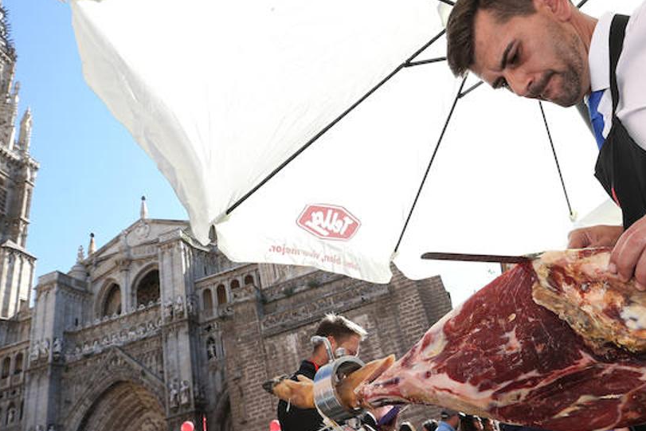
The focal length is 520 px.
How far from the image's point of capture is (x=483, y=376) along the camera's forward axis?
2.62 feet

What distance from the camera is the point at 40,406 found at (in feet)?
72.4

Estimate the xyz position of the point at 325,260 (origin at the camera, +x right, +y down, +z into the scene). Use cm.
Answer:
(2, 23, 273)

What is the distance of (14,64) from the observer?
4235cm

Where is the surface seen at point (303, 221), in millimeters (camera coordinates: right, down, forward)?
(-92, 29, 2731)

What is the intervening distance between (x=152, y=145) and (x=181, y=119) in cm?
16

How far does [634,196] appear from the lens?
1.08 meters

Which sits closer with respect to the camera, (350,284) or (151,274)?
(350,284)

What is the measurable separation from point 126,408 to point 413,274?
871 inches

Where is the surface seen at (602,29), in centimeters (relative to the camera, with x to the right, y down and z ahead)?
(68, -45, 120)

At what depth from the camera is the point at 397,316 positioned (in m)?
14.5

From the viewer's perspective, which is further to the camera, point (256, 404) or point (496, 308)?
point (256, 404)

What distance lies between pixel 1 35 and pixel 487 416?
52.0 m

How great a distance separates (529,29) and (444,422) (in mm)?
5299

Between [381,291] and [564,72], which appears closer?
[564,72]

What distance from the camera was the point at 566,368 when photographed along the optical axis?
0.78 meters

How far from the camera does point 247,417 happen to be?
49.5 ft

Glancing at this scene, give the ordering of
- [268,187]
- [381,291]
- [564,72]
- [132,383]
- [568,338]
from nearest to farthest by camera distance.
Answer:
[568,338] → [564,72] → [268,187] → [381,291] → [132,383]

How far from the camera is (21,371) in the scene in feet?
82.1

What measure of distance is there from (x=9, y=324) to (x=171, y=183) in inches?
1212

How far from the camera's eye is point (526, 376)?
792mm

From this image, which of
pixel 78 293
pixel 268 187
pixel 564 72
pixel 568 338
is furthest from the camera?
pixel 78 293

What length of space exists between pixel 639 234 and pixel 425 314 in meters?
13.8
